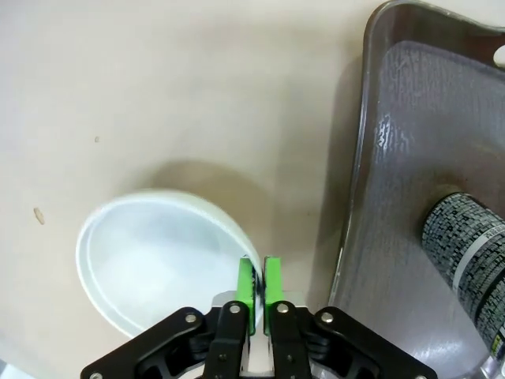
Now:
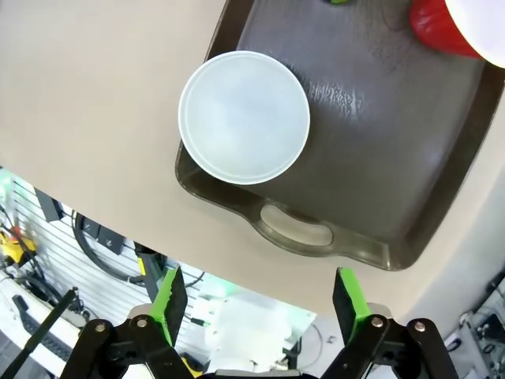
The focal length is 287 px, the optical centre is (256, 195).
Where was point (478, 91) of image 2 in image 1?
out of view
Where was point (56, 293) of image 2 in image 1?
out of view
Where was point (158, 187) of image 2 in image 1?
out of view
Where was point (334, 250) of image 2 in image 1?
out of view
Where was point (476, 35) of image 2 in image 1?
out of view
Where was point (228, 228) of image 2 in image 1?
out of view
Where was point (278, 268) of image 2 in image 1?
out of view
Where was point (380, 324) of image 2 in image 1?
on the gripper
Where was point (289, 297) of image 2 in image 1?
out of view
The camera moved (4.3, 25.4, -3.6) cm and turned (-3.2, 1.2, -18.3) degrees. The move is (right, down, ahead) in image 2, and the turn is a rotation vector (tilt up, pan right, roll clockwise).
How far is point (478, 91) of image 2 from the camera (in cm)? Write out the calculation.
In image 1: out of view, so can't triangulate
Estimated depth ≈ 22.7 cm
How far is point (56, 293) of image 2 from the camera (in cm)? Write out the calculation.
In image 1: out of view, so can't triangulate
Estimated depth ≈ 66.1 cm
